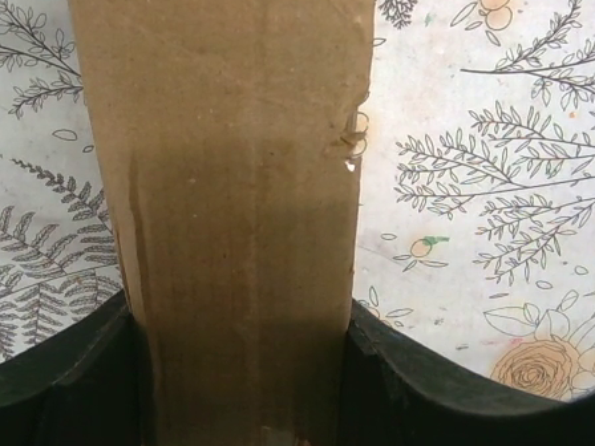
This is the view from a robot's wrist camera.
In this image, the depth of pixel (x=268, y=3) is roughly 8.7 cm.
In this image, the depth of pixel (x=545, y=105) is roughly 19.7 cm.
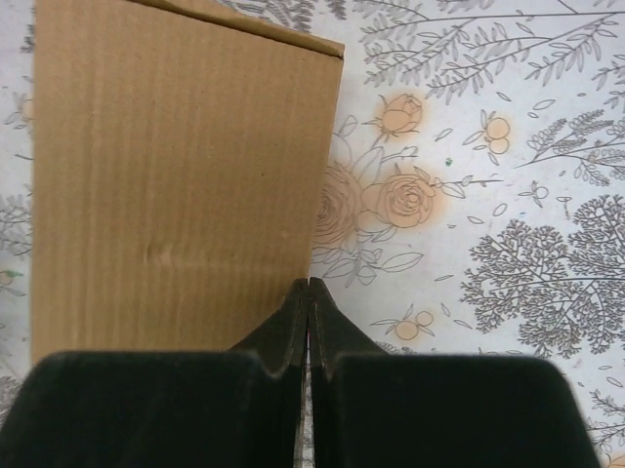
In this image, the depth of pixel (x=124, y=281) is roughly 13.8 cm.
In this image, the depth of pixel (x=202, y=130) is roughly 12.9 cm.
